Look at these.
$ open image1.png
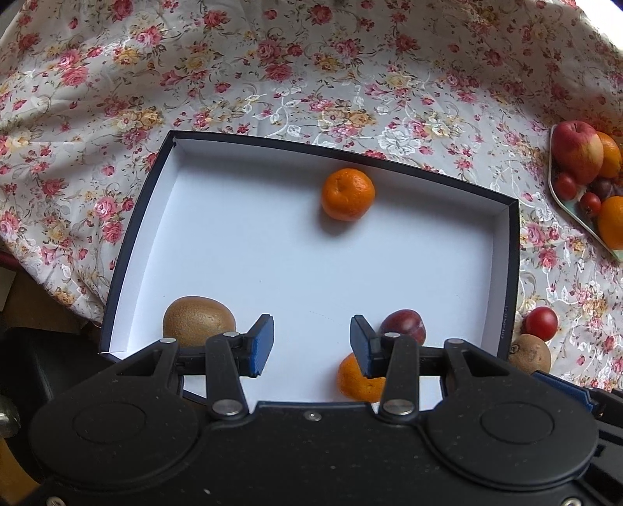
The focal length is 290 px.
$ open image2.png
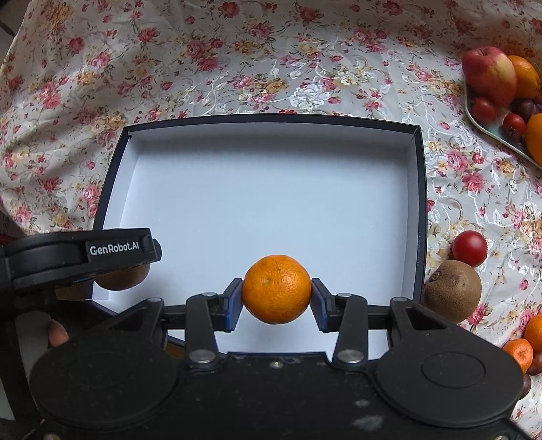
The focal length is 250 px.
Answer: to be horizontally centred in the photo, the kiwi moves right.
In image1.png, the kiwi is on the left.
